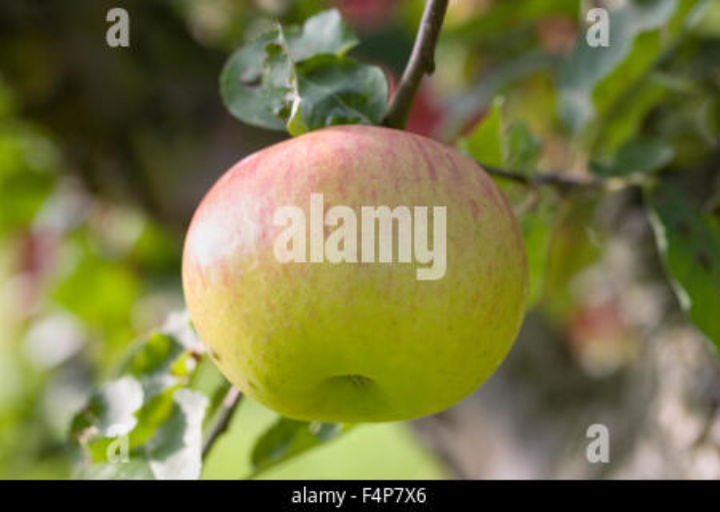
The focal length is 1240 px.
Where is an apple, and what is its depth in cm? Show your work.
Location: (356, 296)
Edge pixels: (183, 271), (525, 280)
Size in pixels = sqrt((525 - 183)^2 + (280 - 271)^2) = 342 px
True size: about 8.1 cm
Distance from the camera = focal length * true size / size in pixels = 1240 * 8.1 / 342 = 29.4 cm
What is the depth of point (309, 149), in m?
0.30
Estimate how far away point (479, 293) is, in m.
0.29
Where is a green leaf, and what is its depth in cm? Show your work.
Location: (303, 79)
Edge pixels: (221, 79), (384, 79)
Size in pixels = 384 - 221 = 163 px
True size: about 4.5 cm
Distance from the camera = focal length * true size / size in pixels = 1240 * 4.5 / 163 = 34.2 cm
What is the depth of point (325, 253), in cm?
28.9
